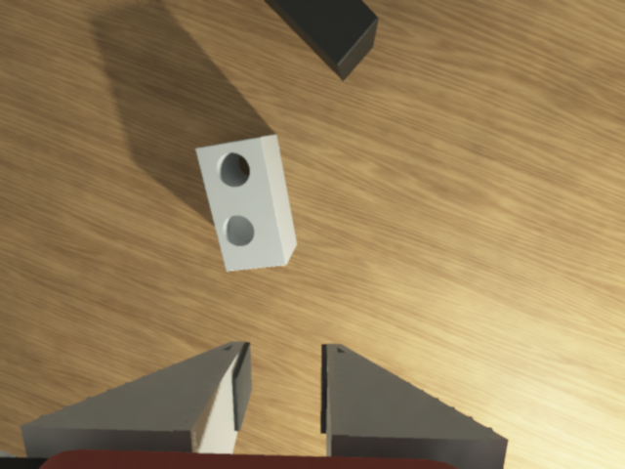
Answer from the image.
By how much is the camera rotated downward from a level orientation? 71°
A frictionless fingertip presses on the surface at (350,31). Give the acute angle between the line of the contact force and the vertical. 0°
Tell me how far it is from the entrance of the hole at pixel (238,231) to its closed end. 1.4cm
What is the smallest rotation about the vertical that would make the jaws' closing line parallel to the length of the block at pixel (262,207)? 80°
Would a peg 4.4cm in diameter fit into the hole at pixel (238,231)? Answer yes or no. No
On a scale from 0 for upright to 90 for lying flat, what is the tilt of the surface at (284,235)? 1°
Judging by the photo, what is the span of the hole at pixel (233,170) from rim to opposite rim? 2.6cm
